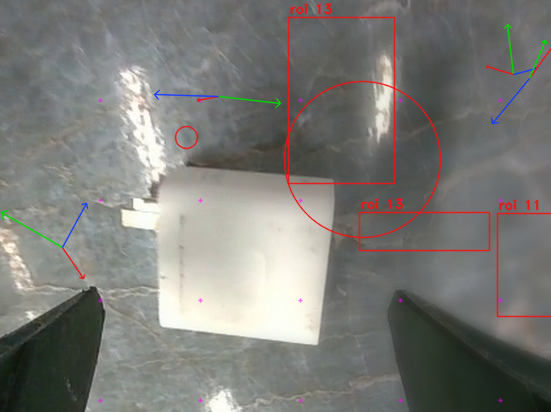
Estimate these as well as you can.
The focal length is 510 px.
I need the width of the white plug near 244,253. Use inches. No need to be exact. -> 2in
